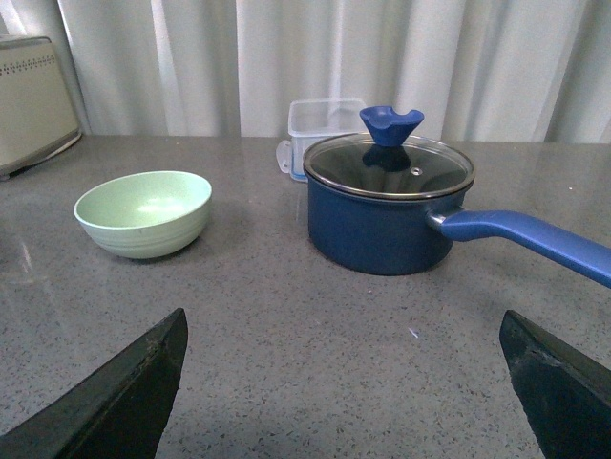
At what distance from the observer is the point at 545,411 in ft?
0.275

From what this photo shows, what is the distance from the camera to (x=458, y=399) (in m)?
0.248

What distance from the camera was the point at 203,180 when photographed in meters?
0.413

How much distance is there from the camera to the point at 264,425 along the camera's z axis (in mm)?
233

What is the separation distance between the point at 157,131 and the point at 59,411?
0.782 m

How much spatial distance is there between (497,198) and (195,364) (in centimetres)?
44.3

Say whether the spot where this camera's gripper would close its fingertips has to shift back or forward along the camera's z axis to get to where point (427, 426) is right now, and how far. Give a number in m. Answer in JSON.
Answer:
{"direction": "forward", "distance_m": 0.131}

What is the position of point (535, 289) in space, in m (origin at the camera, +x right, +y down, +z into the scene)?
(0.209, 0.050, 0.344)

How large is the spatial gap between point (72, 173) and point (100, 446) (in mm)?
630

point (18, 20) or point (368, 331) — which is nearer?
point (368, 331)

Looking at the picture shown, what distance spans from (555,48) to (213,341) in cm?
71.8

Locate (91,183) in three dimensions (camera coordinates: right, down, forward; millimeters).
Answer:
(-316, -75, 555)

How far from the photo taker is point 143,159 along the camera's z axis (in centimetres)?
64.0

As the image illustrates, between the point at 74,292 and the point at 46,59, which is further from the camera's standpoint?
the point at 46,59

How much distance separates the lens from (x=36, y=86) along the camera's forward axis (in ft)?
2.015

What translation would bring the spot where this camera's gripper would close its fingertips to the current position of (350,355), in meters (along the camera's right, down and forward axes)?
(0.025, 0.067, 0.179)

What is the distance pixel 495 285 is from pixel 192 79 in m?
0.613

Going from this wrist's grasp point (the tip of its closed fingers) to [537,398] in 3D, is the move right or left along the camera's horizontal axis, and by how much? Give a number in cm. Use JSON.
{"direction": "right", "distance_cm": 4.5}

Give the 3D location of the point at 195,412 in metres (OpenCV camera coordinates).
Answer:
(-0.071, 0.114, 0.241)

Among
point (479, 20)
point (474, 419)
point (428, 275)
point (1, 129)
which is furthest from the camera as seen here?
point (479, 20)

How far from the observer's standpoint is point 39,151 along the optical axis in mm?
619

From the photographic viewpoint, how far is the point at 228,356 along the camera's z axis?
0.279m

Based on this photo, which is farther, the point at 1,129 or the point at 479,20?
the point at 479,20

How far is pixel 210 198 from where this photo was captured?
1.263 feet

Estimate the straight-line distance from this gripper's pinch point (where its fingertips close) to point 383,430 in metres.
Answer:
0.166

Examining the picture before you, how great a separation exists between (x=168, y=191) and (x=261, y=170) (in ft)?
0.596

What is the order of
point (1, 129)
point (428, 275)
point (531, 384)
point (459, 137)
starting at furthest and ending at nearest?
point (459, 137), point (1, 129), point (428, 275), point (531, 384)
